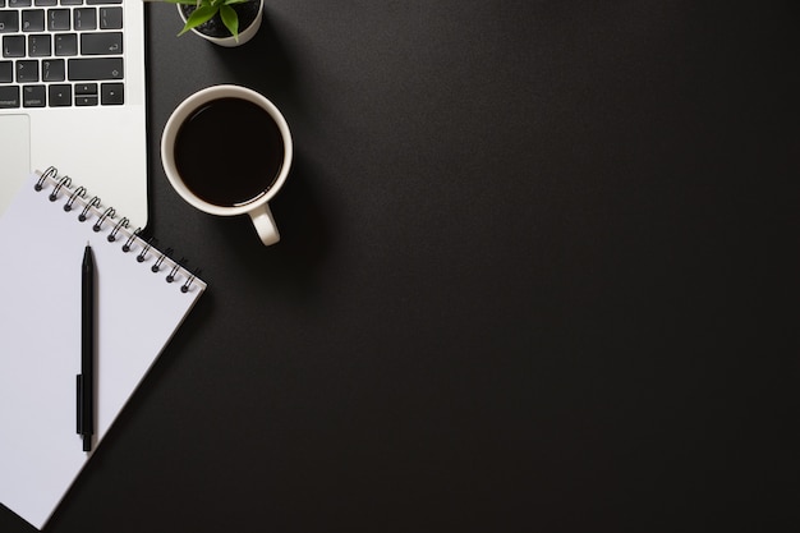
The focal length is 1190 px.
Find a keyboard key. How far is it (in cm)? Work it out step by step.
Location: (95, 69)
Endpoints: (67, 70), (122, 67)
Size in pixels = sqrt((122 - 67)^2 + (70 - 67)^2) = 55 px
True size ≈ 3.8 cm
Depth = focal length * true size / size in pixels = 1190 * 3.8 / 55 = 82.2 cm
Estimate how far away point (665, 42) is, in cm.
85.7
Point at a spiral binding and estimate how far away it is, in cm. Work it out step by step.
Location: (116, 228)
Endpoints: (41, 174), (193, 284)
Size in pixels = sqrt((193 - 41)^2 + (284 - 174)^2) = 188 px
True size ≈ 13.3 cm
Depth = focal length * true size / size in pixels = 1190 * 13.3 / 188 = 84.2 cm
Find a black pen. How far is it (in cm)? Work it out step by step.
Location: (86, 350)
Endpoints: (86, 450), (88, 243)
Size in pixels = sqrt((88 - 86)^2 + (450 - 243)^2) = 207 px
True size ≈ 14.6 cm
Depth = focal length * true size / size in pixels = 1190 * 14.6 / 207 = 83.9 cm
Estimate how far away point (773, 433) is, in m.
0.860
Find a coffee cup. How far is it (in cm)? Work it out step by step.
Location: (229, 154)
Endpoints: (196, 92), (276, 242)
Size in pixels = sqrt((276 - 196)^2 + (242 - 92)^2) = 170 px
True size ≈ 11.7 cm
Depth = focal length * true size / size in pixels = 1190 * 11.7 / 170 = 81.9 cm
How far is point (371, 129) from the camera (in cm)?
85.4
